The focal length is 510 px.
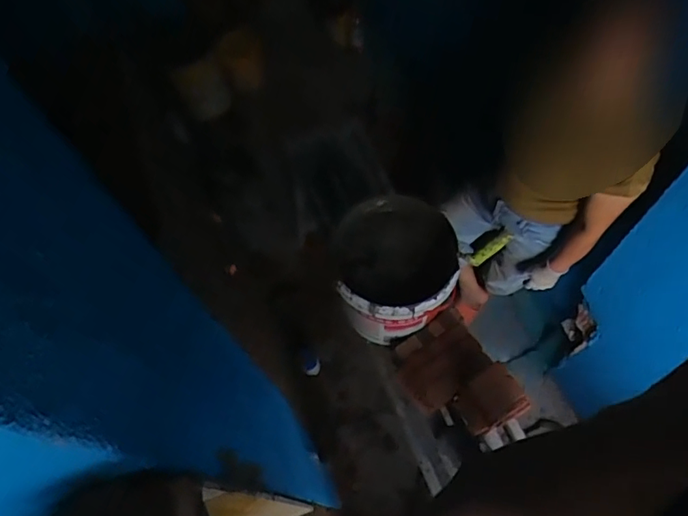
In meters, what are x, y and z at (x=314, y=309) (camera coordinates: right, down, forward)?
(-0.116, 0.200, 2.003)

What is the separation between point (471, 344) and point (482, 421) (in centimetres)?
21.4

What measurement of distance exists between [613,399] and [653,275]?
58.7cm

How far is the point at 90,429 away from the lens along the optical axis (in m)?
0.324

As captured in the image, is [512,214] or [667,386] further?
[512,214]

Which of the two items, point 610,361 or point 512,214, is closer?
point 512,214

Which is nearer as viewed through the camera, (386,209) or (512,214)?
(386,209)

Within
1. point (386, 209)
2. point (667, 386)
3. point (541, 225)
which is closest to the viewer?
point (667, 386)

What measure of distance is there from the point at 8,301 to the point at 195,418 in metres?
0.364

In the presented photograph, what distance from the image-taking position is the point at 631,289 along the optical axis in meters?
1.606

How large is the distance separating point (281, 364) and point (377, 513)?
678 mm

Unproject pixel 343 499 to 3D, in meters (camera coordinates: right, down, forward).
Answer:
(-0.004, 0.932, 1.978)

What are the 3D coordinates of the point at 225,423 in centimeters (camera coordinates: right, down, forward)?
(-15.8, 22.2, 68.4)

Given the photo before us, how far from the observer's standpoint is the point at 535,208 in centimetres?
155.1

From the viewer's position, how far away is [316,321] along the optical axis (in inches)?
80.50

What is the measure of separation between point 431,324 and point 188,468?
993mm

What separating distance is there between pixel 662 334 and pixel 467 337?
0.792 m

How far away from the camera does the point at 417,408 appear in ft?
4.325

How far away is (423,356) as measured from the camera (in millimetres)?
1340

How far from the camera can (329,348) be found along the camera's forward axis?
85.29 inches

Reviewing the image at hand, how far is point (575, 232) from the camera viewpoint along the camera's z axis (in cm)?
150.5

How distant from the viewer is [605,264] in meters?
1.599

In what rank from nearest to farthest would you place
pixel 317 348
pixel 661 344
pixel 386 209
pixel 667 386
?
1. pixel 667 386
2. pixel 386 209
3. pixel 661 344
4. pixel 317 348
